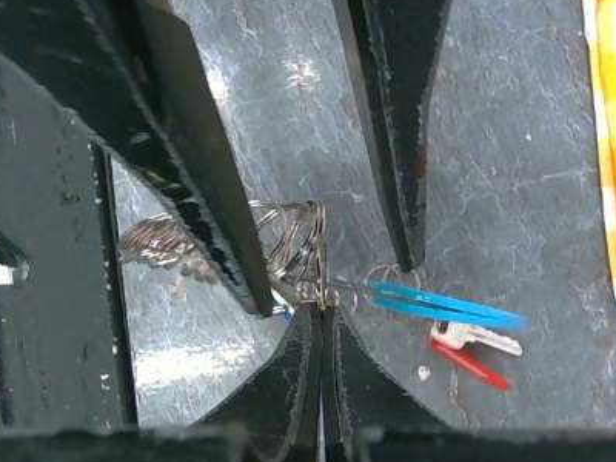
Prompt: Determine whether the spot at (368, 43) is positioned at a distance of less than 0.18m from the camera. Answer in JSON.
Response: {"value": true}

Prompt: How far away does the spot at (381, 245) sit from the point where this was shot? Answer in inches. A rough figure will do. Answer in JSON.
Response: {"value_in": 12}

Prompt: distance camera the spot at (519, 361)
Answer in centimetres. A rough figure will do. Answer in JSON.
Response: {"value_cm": 31}

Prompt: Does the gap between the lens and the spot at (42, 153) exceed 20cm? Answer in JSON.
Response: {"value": true}

